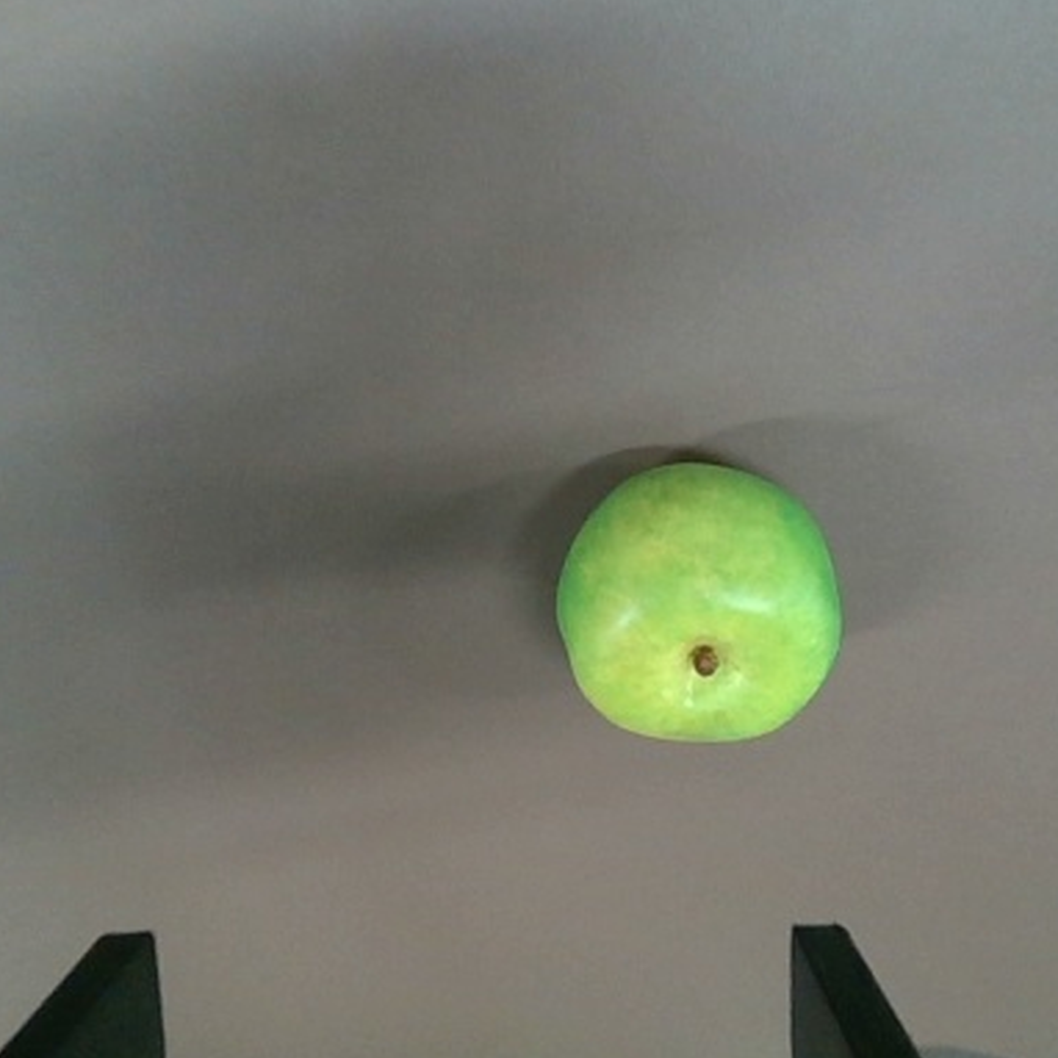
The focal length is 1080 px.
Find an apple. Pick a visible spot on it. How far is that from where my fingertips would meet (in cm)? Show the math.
Where the fingertips would meet: at (475, 948), depth ≈ 16.4 cm
Apple: at (696, 583), depth ≈ 28.7 cm
Forward = object depth - fingertip depth = 28.7 - 16.4 = 12.3 cm
Right of the fingertips ≈ 5.1 cm
Down from the fingertips ≈ -5.3 cm
Straight-line distance = sqrt(forward^2 + right^2 + down^2) = sqrt(12.3^2 + 5.1^2 + (-5.3)^2) = 14.3 cm
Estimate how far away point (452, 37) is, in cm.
27.9
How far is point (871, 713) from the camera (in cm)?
38.3
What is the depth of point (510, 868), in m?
0.43
